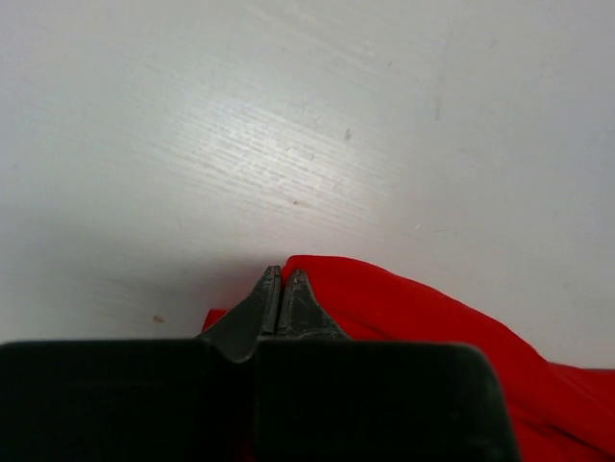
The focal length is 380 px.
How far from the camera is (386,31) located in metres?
0.234

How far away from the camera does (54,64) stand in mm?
191

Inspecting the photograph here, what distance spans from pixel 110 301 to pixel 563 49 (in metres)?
0.343

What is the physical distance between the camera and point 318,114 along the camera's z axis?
22.6 cm

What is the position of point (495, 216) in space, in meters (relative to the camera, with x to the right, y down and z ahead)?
(0.136, -0.013, 0.261)

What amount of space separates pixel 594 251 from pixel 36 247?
1.227 ft

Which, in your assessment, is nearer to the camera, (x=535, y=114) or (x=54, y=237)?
(x=54, y=237)

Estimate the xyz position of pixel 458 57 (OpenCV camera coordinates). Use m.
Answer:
(0.105, -0.117, 0.247)

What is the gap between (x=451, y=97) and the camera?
24.8 cm

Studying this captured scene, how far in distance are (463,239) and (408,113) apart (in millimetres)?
92

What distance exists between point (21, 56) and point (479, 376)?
24.2cm

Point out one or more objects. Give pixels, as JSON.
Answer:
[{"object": "t-shirt", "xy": [404, 308]}]

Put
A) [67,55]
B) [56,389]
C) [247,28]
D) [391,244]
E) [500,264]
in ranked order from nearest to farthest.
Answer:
[56,389]
[67,55]
[247,28]
[391,244]
[500,264]

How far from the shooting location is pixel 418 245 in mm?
248

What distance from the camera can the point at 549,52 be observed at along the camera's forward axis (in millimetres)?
264

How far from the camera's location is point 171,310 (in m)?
0.213

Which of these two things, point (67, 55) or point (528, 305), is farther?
point (528, 305)

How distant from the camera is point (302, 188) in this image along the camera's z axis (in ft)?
0.743
